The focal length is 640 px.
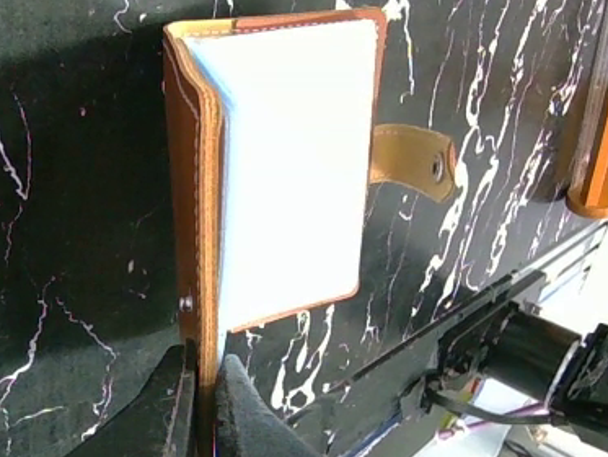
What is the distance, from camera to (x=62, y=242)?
0.552ft

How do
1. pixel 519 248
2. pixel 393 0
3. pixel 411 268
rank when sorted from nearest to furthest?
pixel 393 0
pixel 411 268
pixel 519 248

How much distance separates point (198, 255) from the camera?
0.377ft

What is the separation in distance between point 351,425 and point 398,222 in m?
0.135

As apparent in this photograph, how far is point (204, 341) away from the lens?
0.119 meters

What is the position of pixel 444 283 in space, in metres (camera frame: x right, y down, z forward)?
(0.089, 0.036, 0.427)

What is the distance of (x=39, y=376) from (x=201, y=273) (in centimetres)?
9.2

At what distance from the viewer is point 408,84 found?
29.5 centimetres

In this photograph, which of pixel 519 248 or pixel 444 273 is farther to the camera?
pixel 519 248

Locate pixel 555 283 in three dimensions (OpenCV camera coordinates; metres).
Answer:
(0.255, 0.058, 0.692)

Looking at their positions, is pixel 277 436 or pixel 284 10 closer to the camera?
pixel 277 436

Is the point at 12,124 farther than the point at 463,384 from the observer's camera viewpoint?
No

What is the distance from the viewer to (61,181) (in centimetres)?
16.2

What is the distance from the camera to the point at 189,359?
13.0 cm

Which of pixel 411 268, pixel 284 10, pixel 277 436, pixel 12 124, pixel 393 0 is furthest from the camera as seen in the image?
pixel 411 268

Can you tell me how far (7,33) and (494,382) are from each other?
535mm

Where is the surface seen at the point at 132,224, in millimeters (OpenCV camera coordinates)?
(-51, -1, 188)

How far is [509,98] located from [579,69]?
12.1 centimetres

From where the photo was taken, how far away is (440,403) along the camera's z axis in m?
0.498

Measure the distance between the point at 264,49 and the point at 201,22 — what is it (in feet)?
0.065

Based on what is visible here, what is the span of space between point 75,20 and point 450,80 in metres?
0.217

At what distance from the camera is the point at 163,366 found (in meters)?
0.125

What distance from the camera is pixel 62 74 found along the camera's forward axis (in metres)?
0.152
